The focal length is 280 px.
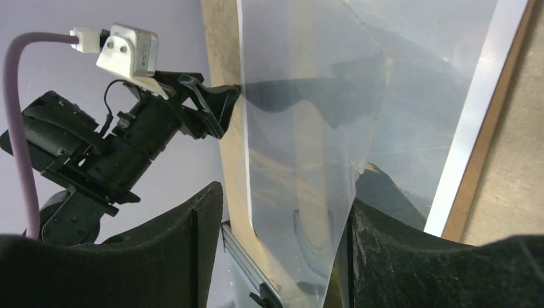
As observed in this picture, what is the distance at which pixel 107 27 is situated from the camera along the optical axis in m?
0.427

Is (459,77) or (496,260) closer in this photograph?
(496,260)

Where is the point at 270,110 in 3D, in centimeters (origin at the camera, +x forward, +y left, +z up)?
(34.8, 0.9, 6.1)

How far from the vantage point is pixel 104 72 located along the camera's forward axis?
443mm

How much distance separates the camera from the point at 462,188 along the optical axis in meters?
0.173

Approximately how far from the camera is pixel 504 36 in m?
0.135

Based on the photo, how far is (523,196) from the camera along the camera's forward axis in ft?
0.485

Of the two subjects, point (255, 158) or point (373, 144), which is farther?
point (255, 158)

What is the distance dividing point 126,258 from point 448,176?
0.188m

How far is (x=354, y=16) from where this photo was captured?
20.4 centimetres

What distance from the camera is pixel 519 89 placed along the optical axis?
13.6 cm

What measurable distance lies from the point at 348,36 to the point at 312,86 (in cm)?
6.2

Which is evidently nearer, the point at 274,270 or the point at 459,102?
the point at 459,102

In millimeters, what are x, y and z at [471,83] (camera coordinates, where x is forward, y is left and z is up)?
(153, -108, 42)

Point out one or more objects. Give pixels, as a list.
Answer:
- clear sheet (308, 128)

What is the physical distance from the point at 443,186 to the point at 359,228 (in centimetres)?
12.7

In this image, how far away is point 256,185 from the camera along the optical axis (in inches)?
17.61

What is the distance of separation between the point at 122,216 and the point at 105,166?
1.000 ft
